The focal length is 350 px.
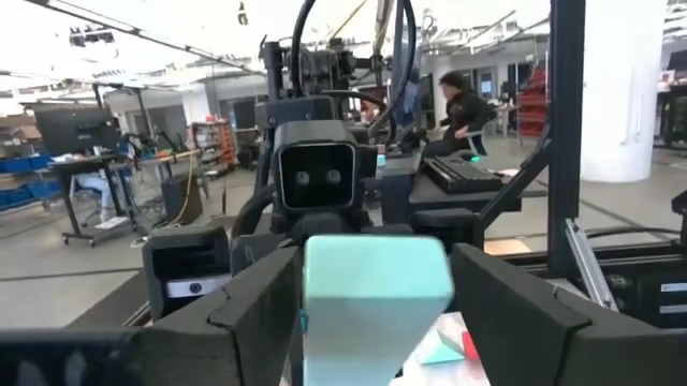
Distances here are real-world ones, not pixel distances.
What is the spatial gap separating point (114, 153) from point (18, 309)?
1.848 meters

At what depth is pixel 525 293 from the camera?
0.234 feet

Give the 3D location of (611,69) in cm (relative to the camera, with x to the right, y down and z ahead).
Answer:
(258.2, -124.1, 335.4)

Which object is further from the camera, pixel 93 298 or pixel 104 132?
pixel 104 132

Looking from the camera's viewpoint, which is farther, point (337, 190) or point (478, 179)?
point (478, 179)

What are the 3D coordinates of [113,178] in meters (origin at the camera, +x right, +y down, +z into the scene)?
(-2.703, -0.205, 3.996)

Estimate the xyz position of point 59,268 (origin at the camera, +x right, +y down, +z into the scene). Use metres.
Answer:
(-2.671, 0.675, 3.202)

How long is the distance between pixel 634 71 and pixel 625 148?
0.739 metres

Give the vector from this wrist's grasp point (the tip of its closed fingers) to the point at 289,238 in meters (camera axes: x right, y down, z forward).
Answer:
(-0.043, 0.005, 0.088)

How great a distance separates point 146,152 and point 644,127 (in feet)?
18.773

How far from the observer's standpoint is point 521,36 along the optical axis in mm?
4736

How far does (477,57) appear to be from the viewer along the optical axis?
4.829 meters

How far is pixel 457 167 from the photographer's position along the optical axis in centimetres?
107.0

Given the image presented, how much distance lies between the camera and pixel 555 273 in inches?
22.86

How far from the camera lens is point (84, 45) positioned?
434.9 centimetres

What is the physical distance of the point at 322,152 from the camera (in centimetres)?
19.2

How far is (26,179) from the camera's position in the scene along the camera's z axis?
4.469m

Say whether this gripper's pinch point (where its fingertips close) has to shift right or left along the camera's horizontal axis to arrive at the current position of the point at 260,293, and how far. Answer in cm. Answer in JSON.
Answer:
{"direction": "left", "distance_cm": 2.8}

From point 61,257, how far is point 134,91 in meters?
2.492

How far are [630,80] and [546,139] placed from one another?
12.552 feet

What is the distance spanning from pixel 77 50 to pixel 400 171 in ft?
17.210

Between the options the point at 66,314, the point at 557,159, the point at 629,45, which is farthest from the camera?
the point at 629,45

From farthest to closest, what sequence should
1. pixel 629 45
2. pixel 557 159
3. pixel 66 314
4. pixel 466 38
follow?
pixel 466 38, pixel 629 45, pixel 66 314, pixel 557 159

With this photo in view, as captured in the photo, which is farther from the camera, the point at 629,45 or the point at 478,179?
the point at 629,45

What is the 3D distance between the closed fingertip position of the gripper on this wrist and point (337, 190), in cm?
10.0

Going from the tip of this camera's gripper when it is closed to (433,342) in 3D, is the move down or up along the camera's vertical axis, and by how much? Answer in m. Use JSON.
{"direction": "down", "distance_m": 0.175}

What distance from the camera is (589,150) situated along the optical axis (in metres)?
3.643
